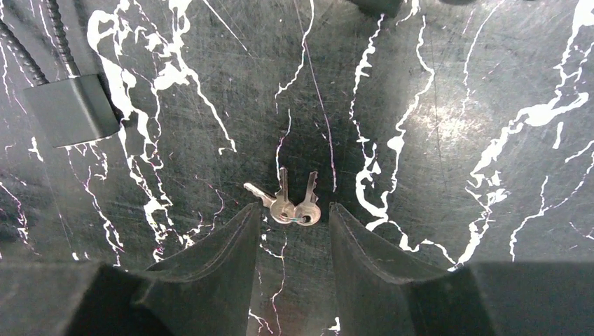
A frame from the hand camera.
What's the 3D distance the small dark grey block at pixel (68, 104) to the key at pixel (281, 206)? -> 11.6cm
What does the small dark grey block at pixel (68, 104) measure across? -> 3.4cm
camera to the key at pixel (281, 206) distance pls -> 16.8cm
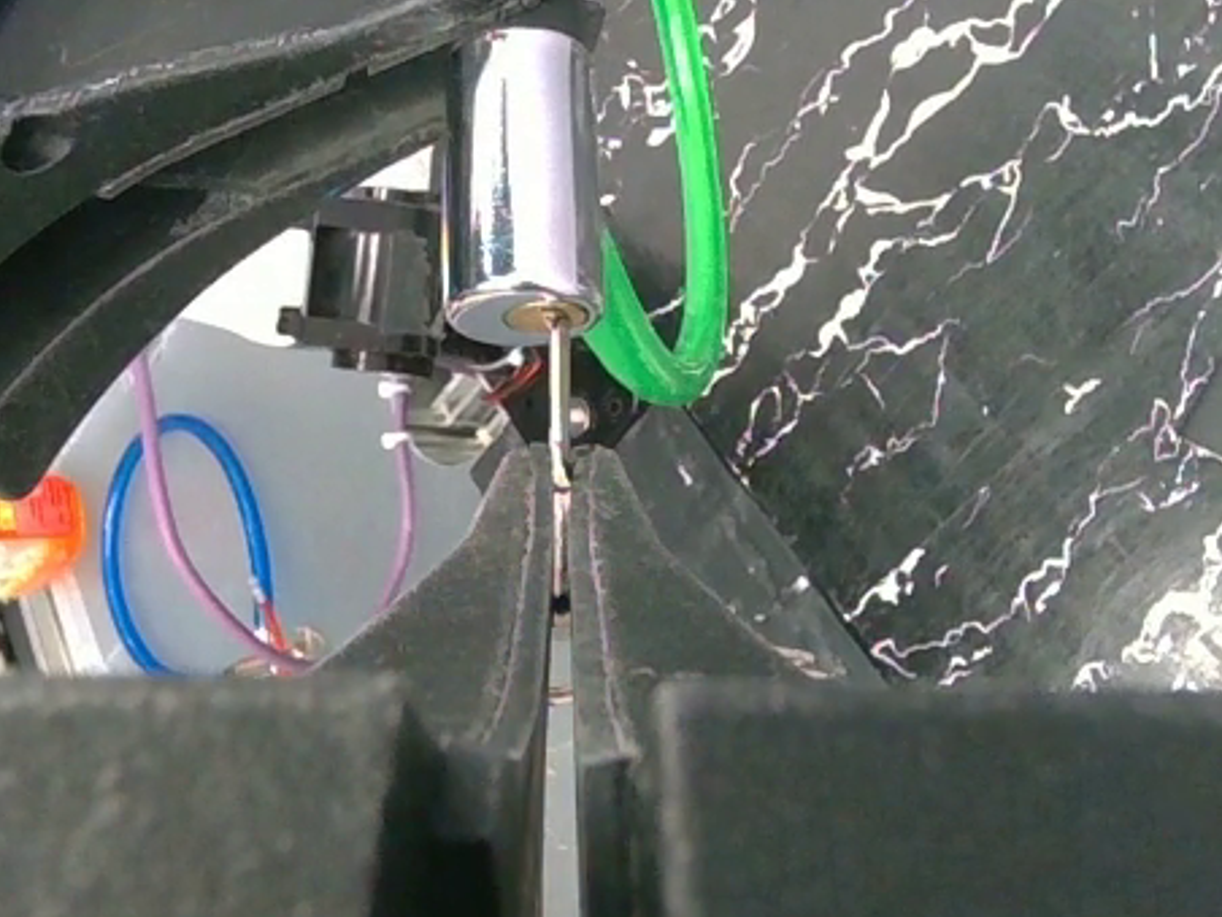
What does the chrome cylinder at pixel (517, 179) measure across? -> 2.0cm
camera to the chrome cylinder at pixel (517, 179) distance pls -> 15.2cm
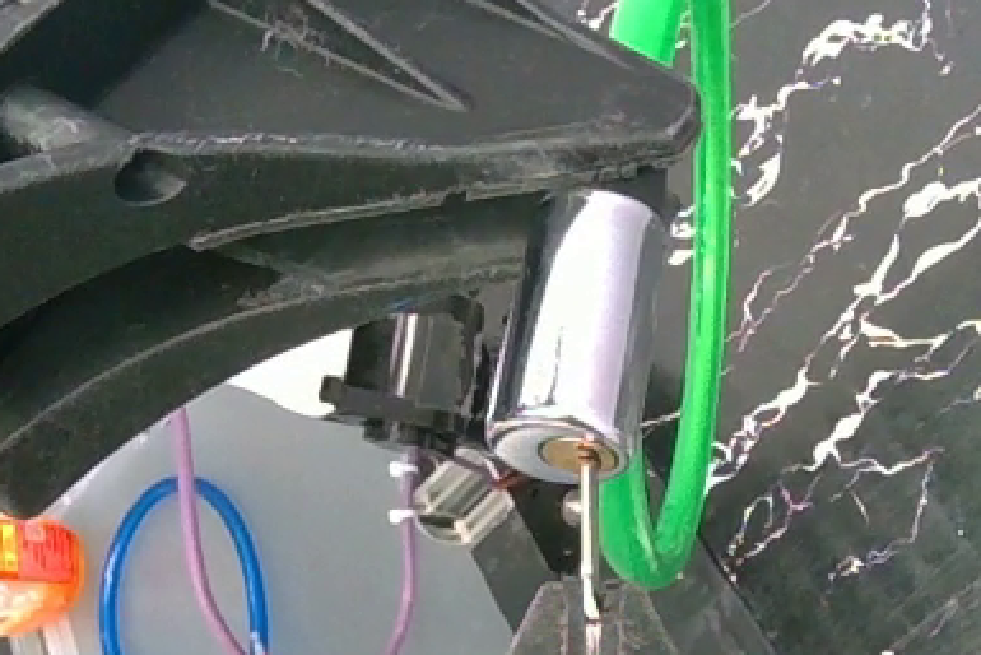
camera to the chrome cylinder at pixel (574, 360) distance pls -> 15.3cm
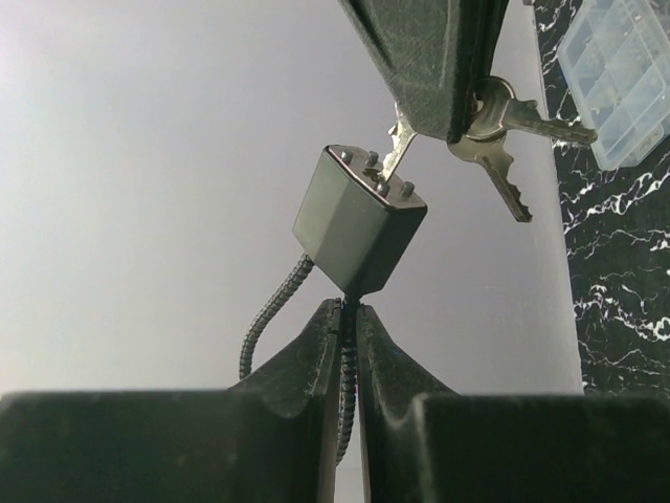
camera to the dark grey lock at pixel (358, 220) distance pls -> 11.8cm
